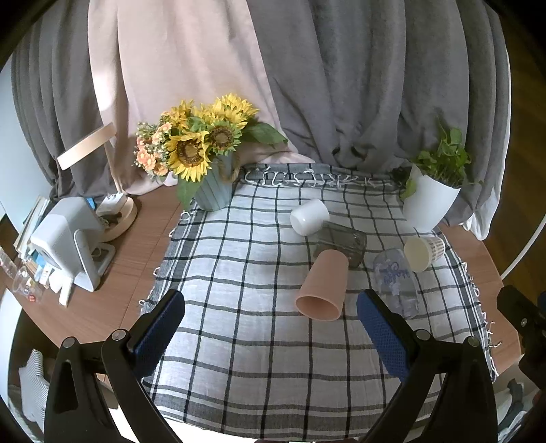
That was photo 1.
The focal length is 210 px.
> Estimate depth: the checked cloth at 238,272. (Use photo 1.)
I'd say 15.3 inches.
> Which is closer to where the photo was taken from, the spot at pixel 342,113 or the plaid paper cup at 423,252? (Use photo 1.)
I'd say the plaid paper cup at 423,252.
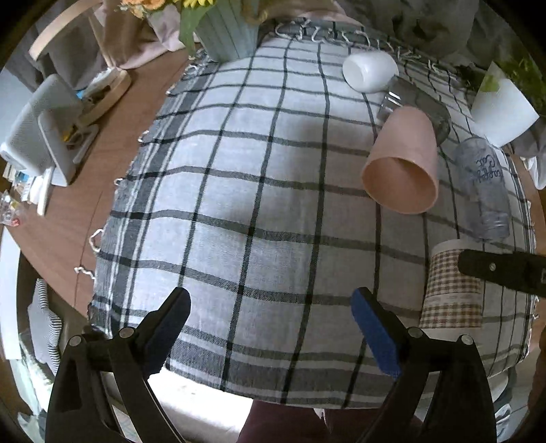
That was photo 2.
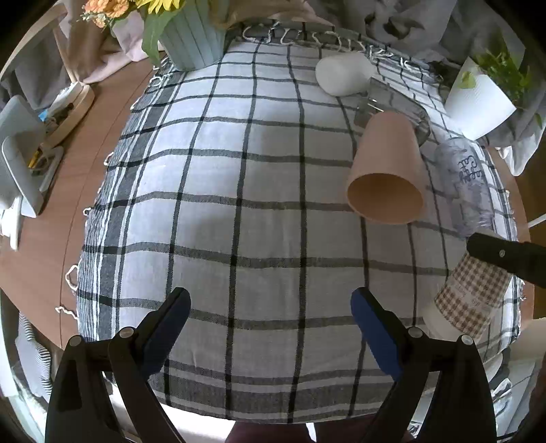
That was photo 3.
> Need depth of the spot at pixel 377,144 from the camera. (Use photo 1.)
About 17.6 inches.
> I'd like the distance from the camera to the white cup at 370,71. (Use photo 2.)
The depth is 7.6 inches.
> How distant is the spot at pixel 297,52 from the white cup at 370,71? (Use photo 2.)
6.7 inches or so.
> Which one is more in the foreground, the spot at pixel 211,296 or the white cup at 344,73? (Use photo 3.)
That's the spot at pixel 211,296.
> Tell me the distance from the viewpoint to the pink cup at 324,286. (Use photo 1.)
11.4 inches, roughly.
